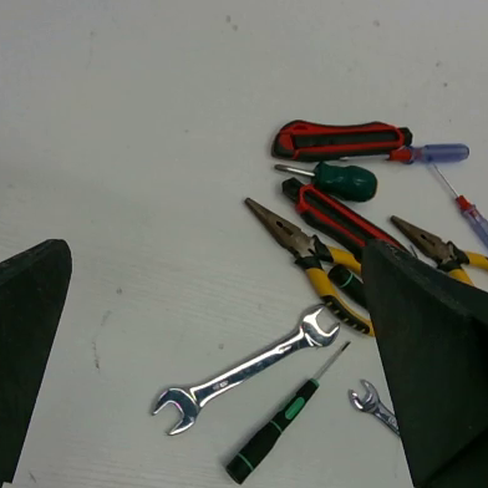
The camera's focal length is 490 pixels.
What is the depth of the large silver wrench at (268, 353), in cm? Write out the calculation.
True size ≈ 13.6 cm
Opposite edges: (177, 408), (319, 324)
Apparent size = √((319 - 177)² + (408 - 324)²) = 165 px
Distance = focal length · true size / apparent size = 490 · 13.6 / 165 = 40.4 cm
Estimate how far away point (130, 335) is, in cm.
37.0
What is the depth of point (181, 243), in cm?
40.5
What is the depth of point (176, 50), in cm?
46.1
